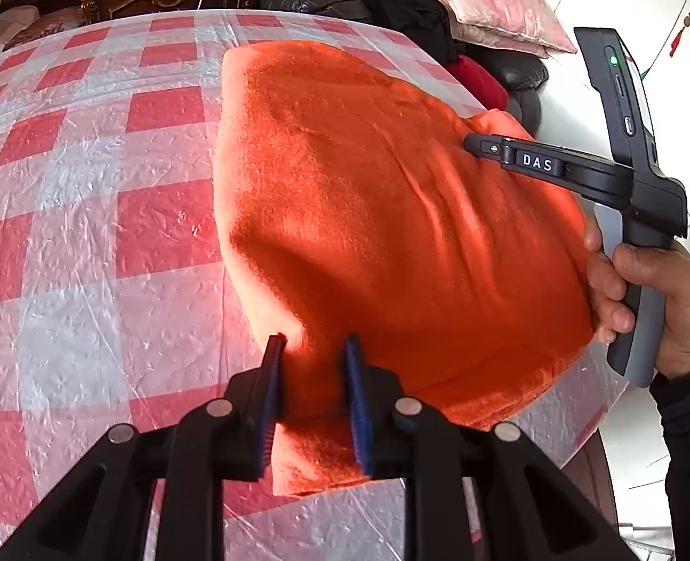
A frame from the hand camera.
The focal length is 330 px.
Compare the depth of pixel column 290, row 176 and pixel column 179, row 35. Which is farther? Tell me briefly.
Probably pixel column 179, row 35.
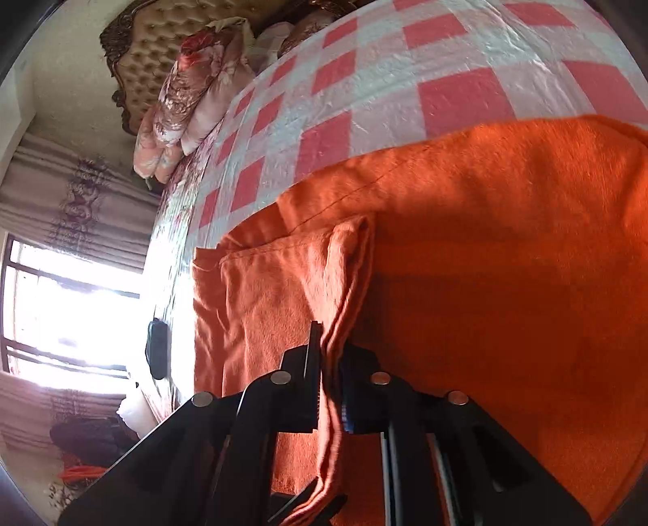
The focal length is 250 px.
Compare the depth of pixel column 337, row 450 and pixel column 140, row 403. Which is farther? Tell me briefly.
Probably pixel column 140, row 403.
